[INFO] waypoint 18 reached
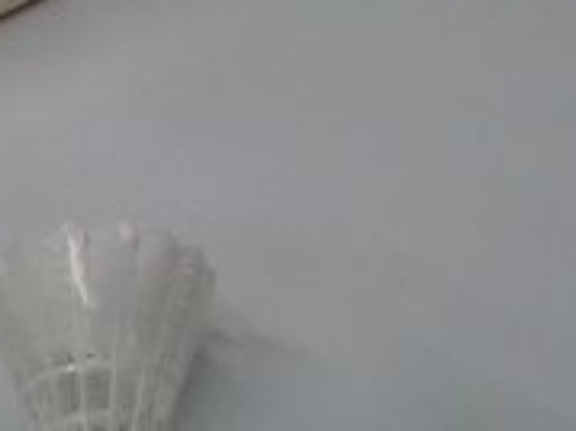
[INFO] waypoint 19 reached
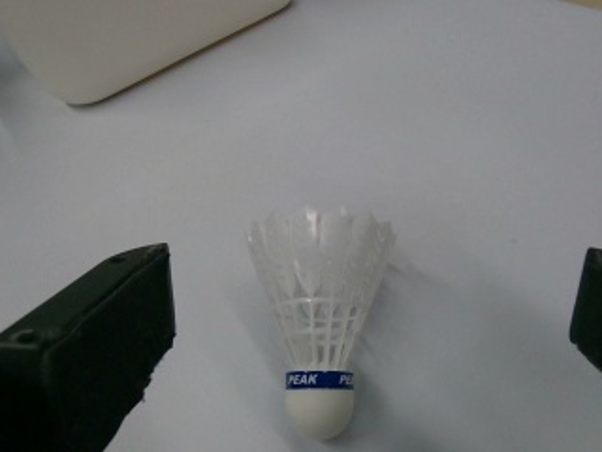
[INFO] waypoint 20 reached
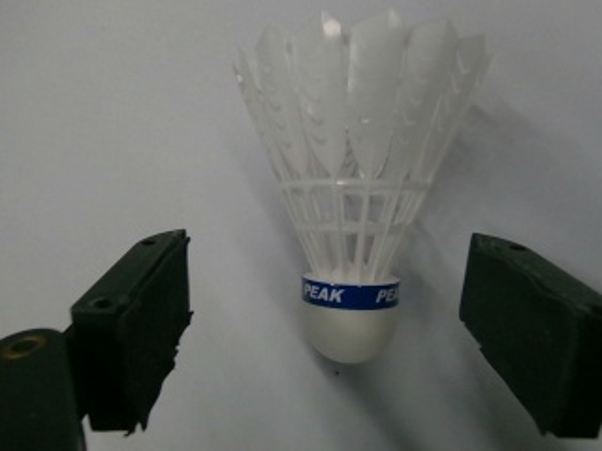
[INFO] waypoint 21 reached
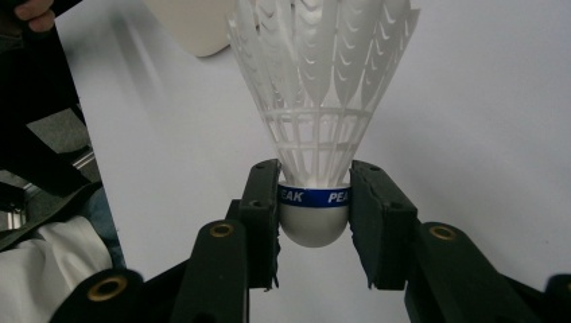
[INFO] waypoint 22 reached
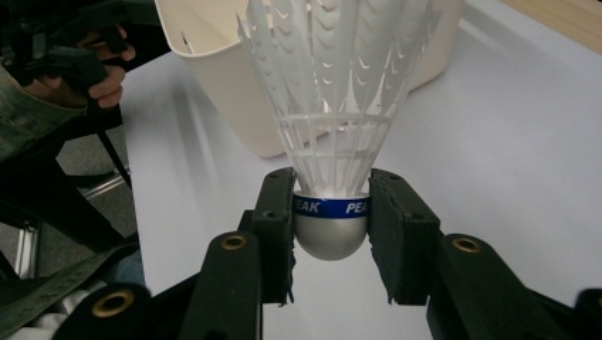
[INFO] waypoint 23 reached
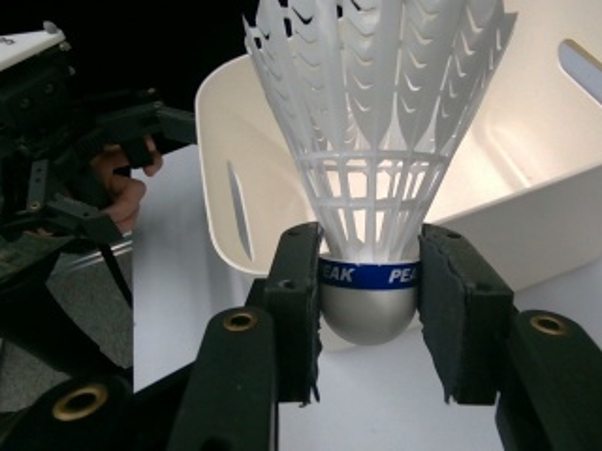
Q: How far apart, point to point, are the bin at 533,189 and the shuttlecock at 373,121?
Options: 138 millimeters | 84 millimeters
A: 138 millimeters
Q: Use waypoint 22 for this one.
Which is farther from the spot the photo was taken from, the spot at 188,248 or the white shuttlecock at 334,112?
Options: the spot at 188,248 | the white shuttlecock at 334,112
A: the spot at 188,248
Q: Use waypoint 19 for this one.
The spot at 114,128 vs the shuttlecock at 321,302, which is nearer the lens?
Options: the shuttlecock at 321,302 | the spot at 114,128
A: the shuttlecock at 321,302
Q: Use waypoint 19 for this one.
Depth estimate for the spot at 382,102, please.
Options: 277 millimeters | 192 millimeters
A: 277 millimeters
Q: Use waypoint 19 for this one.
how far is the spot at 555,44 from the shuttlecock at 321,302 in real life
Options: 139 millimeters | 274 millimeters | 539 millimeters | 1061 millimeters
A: 274 millimeters
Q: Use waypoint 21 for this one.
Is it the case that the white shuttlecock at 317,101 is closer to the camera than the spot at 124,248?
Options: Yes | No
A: Yes
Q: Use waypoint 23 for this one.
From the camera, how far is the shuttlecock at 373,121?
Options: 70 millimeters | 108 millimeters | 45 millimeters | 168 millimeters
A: 70 millimeters
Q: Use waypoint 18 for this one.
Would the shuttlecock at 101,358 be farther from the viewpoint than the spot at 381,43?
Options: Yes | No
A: No
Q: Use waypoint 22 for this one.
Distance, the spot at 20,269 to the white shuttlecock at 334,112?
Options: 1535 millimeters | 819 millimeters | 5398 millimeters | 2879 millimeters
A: 1535 millimeters
